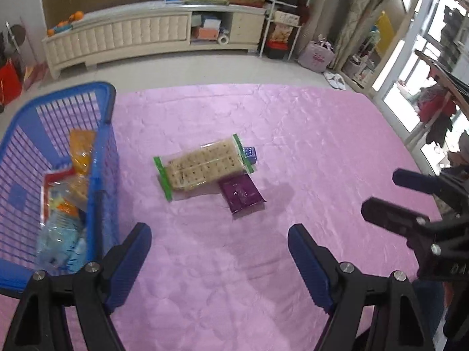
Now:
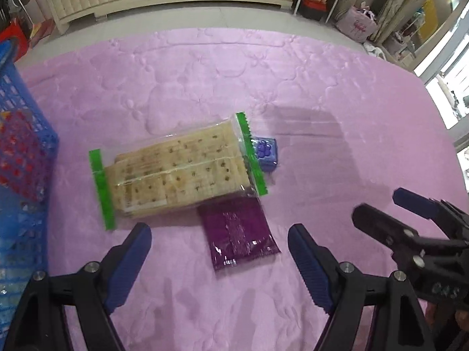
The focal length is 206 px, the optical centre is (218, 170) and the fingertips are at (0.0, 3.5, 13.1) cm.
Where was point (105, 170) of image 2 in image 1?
[164, 168]
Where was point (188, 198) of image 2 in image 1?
[215, 176]
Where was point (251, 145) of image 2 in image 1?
[242, 149]
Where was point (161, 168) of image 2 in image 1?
[199, 162]
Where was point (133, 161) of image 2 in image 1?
[183, 160]
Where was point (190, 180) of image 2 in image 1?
[215, 167]
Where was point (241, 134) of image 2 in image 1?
[236, 144]
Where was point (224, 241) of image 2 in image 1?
[235, 198]
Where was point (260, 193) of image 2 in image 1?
[250, 172]
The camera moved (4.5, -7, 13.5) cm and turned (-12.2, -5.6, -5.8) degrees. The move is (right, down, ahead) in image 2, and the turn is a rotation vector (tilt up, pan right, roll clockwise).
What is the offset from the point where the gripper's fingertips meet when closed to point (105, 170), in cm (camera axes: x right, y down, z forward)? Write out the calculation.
Same point in image 1: (164, 168)
Lens distortion: too large to triangulate
Depth by eye ≈ 14.3 cm
Right of the camera ≈ -8.8 cm
Down from the camera ≈ 0.1 cm
Offset = (right, down, depth) - fingertips = (-8.8, 0.1, 14.3) - (0.0, 3.5, 13.1) = (-8.8, -3.4, 1.2) cm
Between the fingers? no
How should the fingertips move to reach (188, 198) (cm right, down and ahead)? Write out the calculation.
Same point in image 1: (215, 176)
Lens distortion: small
Without the rotation = (215, 176) rotated by (12.2, 5.6, 5.8) degrees = (237, 132)
Disparity in y = 132 - 198 = -66 px
Pixels from centre = 132 - 170 = -38 px
Depth = (focal length × move down - pixels from centre × move ahead) / disparity = (206 × (-7) - (-38) × 13.5) / (-66) = (-1442 - (-513)) / (-66) = -929 / (-66) = 14.1 cm
Right of the camera = (x - centre x) × depth / focal length = (188 - 218) × 14.1 / 206 = -2.1 cm
Down from the camera = (y - centre y) × depth / focal length = (198 - 170) × 14.1 / 206 = 1.9 cm
Offset = (right, down, depth) - fingertips = (-2.1, 1.9, 14.1) - (0.0, 3.5, 13.1) = (-2.1, -1.6, 1.0) cm
Between the fingers? maybe
